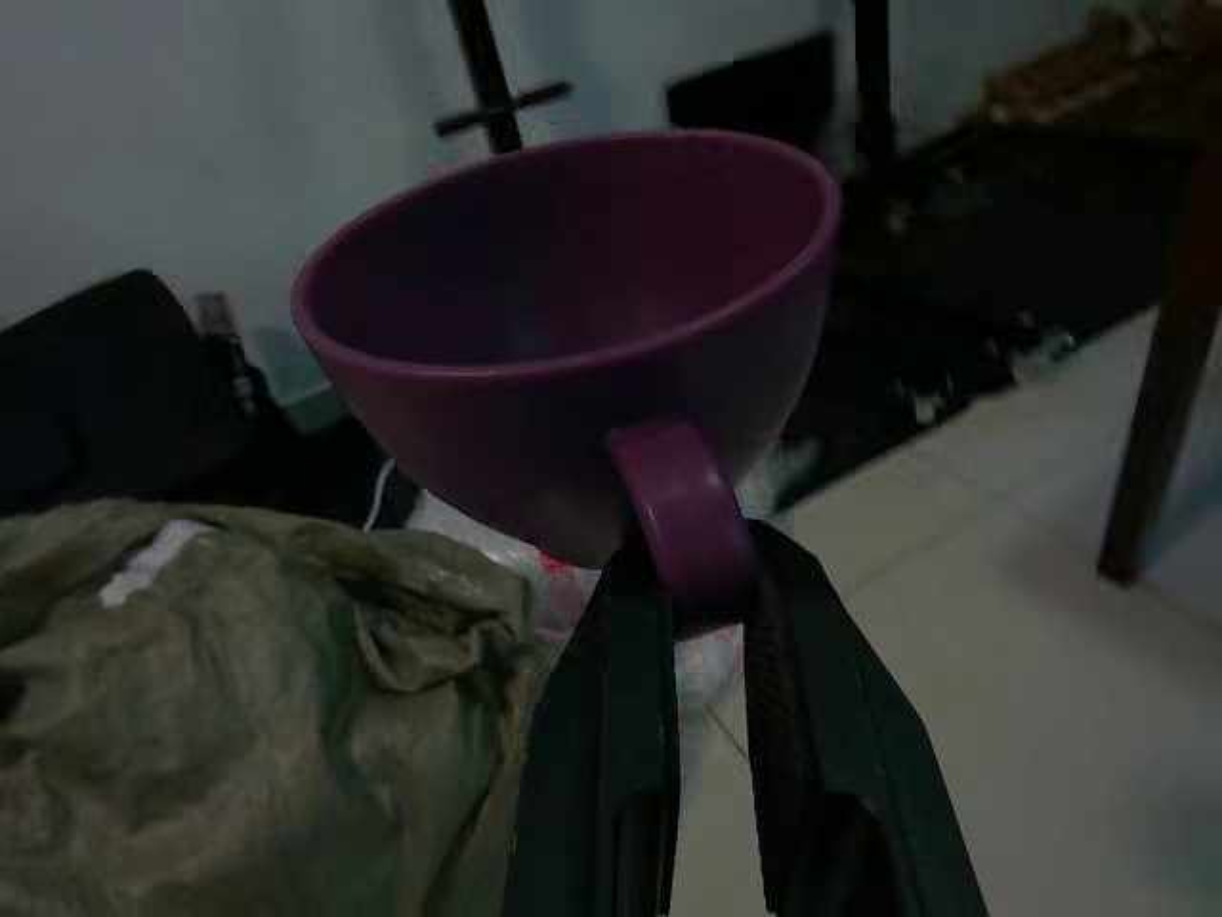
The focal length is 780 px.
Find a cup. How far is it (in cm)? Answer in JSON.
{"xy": [573, 316], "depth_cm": 18.1}
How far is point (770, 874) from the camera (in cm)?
7.7
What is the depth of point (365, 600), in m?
0.760
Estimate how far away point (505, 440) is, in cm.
9.8
